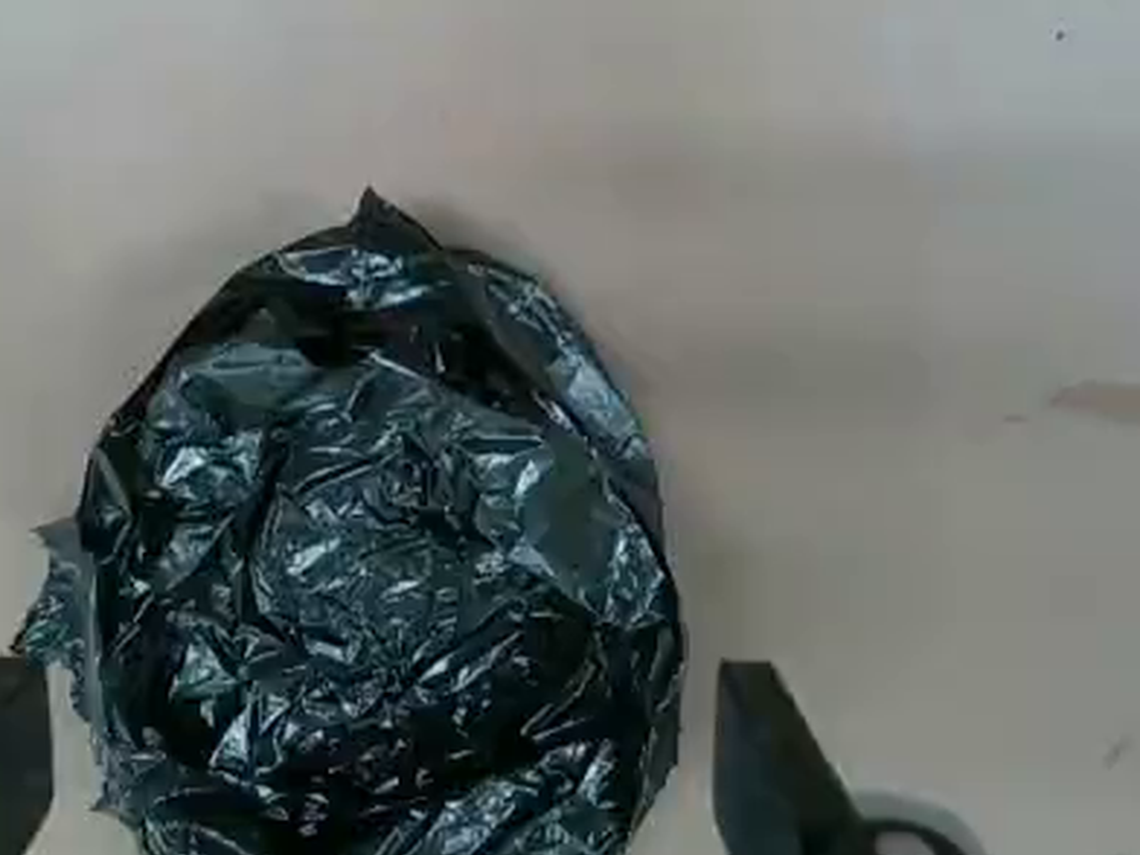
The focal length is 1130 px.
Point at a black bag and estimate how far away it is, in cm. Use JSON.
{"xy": [359, 603], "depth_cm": 58.9}
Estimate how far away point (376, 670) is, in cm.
59.7
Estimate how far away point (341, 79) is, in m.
0.543
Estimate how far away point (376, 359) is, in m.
0.435
